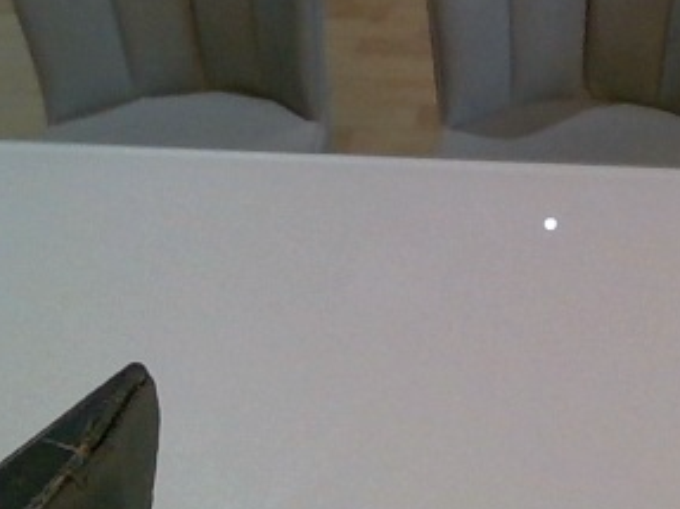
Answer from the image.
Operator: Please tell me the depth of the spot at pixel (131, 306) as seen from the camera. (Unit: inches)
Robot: Roughly 26.9 in from the viewpoint.
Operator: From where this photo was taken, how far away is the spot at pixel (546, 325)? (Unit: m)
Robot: Depth: 0.626 m.
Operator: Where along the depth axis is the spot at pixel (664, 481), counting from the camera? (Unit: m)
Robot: Approximately 0.513 m.
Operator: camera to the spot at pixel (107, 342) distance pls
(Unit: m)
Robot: Estimated at 0.656 m.
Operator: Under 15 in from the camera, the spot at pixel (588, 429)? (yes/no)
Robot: no
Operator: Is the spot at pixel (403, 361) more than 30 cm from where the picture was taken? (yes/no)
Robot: yes
